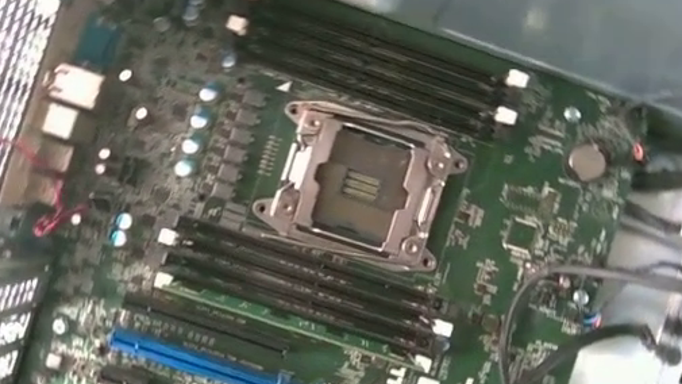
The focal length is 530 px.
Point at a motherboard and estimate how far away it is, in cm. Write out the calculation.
Location: (327, 188)
Edges: (62, 228), (497, 335)
Apparent span = √((497 − 62)² + (335 − 228)²) = 448 px
Physical span ≈ 24.4 cm
Depth = focal length × physical span / apparent span = 530 × 24.4 / 448 = 28.9 cm
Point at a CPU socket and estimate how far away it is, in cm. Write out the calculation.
Location: (363, 179)
Edges: (288, 160), (436, 207)
Apparent span = √((436 − 288)² + (207 − 160)²) = 155 px
Physical span ≈ 8.3 cm
Depth = focal length × physical span / apparent span = 530 × 8.3 / 155 = 28.4 cm
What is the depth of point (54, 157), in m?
0.269
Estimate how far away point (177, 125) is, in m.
0.287
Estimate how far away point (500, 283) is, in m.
0.292
